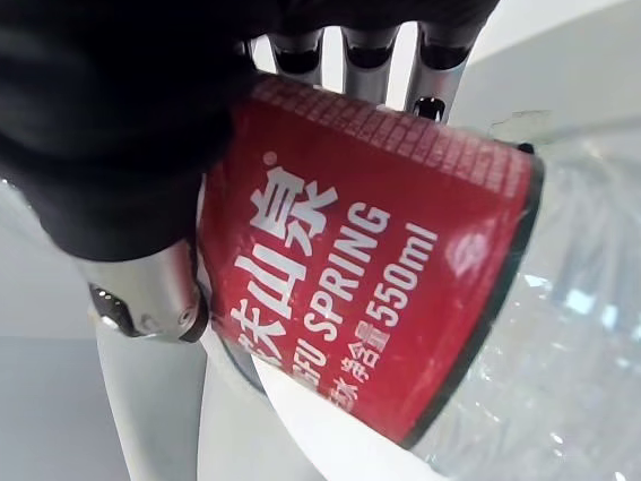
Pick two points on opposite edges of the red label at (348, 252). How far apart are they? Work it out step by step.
Real span ~ 6.0 cm
Edge pixels: (306, 384), (393, 112)
Span in the image = sqrt((393 - 306)**2 + (384 - 112)**2) = 286 px
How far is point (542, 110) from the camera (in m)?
0.155
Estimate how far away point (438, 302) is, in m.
0.059
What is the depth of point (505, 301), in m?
0.059
